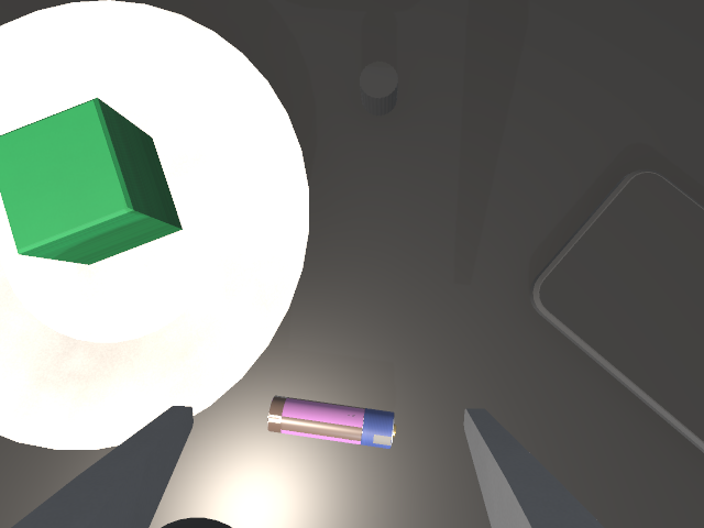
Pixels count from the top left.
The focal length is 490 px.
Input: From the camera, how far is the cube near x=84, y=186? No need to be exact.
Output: The camera is separated from the cube near x=84, y=186 by 17 cm.
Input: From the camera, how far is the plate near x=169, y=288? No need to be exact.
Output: The camera is separated from the plate near x=169, y=288 by 21 cm.
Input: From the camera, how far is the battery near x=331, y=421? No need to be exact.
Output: The camera is separated from the battery near x=331, y=421 by 19 cm.
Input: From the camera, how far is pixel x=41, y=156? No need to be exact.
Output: The camera is separated from pixel x=41, y=156 by 17 cm.
